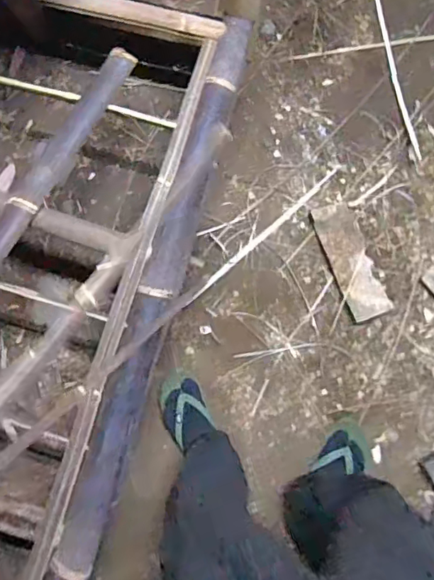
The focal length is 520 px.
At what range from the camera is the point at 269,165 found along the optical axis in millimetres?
1364

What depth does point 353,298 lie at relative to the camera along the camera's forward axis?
4.366 ft

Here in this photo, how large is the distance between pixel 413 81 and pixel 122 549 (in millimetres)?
1375

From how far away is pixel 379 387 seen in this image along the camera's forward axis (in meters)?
1.344

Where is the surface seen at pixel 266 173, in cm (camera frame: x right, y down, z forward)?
(13.3, -32.3, 136.1)

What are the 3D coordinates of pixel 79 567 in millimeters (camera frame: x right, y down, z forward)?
(-234, 440, 1008)

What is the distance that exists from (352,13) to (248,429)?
1146mm

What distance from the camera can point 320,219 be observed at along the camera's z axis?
1.313 metres

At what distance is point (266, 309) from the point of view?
4.461 ft

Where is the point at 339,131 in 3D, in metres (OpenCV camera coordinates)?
(0.338, -0.443, 1.372)

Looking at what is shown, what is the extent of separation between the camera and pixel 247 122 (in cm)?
135.4

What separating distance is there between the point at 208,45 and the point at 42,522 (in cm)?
94.7

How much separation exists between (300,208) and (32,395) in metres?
0.799

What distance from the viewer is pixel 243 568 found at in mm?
1242

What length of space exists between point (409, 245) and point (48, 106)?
41.64 inches

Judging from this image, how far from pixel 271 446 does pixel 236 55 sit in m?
0.908

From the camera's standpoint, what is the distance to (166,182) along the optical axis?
1.008 meters

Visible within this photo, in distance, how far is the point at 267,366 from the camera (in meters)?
1.364
